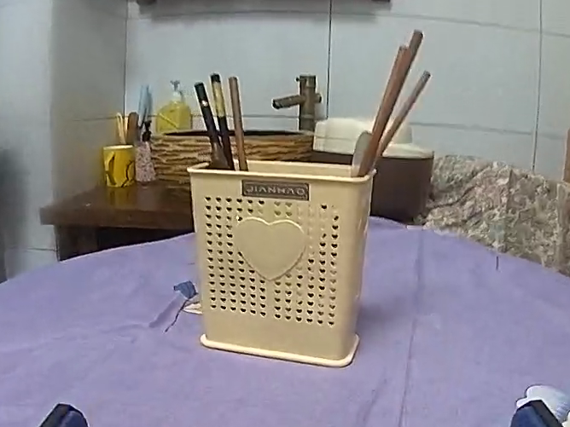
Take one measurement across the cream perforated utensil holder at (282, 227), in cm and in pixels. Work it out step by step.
Physical size ≈ 13.3 cm
Edge pixels: (197, 252), (362, 268)
Size in the image = √((362 − 197)² + (268 − 252)²) = 166 px
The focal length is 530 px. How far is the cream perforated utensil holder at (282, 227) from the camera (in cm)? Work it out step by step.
Depth = focal length × physical size ÷ size in the image = 530 × 13.3 ÷ 166 = 42.5 cm
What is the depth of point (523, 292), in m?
0.57
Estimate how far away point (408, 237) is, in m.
0.74
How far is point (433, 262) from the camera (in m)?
0.67
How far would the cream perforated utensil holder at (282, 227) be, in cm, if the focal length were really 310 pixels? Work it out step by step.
Depth = focal length × physical size ÷ size in the image = 310 × 13.3 ÷ 166 = 24.8 cm
